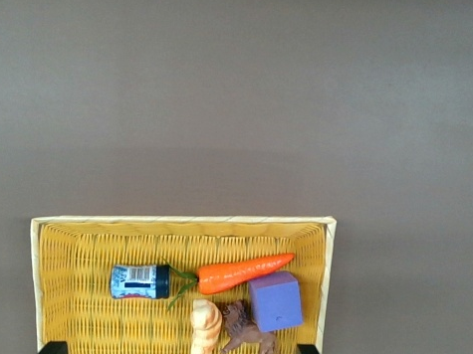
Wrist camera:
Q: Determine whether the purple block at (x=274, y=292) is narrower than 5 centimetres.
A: No.
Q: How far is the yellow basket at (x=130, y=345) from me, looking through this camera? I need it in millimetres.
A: About 575 millimetres.
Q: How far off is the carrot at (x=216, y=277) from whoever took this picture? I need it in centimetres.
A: About 53.1 centimetres.
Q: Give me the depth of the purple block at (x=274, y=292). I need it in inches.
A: About 20.0 inches.
